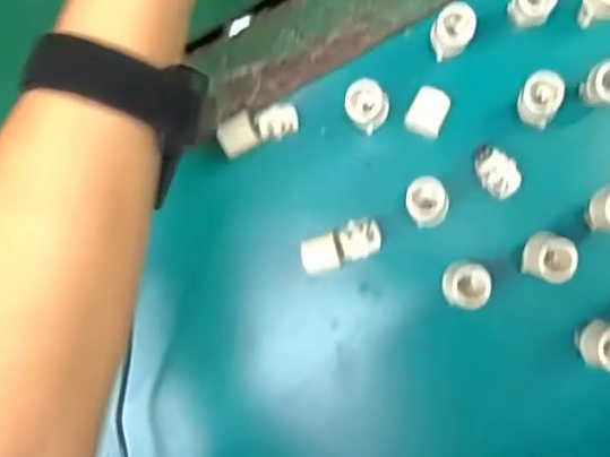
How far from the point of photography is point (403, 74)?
375mm

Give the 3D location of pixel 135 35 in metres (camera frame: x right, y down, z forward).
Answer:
(-0.062, -0.071, 0.240)

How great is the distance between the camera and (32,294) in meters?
0.217

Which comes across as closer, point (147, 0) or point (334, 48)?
point (147, 0)

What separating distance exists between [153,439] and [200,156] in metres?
0.167

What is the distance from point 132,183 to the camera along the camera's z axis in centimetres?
24.1

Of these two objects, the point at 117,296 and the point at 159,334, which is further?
the point at 159,334

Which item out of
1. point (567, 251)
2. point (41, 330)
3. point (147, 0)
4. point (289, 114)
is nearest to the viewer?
point (41, 330)

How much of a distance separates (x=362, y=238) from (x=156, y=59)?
0.155m

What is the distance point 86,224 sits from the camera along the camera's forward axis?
229 millimetres

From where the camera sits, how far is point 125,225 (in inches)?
9.46

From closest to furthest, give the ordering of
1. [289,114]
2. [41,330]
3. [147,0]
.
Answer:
[41,330] → [147,0] → [289,114]

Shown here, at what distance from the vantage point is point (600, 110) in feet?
1.197

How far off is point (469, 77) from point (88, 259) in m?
0.243

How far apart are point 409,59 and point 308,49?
58mm

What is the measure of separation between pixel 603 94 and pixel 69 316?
10.79 inches

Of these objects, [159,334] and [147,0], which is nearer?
[147,0]

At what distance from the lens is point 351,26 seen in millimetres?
375

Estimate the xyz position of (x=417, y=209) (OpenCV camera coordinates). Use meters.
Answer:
(0.057, -0.010, 0.333)

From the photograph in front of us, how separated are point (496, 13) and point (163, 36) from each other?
20.8 centimetres

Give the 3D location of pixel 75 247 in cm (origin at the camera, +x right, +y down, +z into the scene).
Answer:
(-8.0, 0.6, 22.6)

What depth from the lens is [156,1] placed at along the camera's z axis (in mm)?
243

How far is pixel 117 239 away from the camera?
0.238 meters
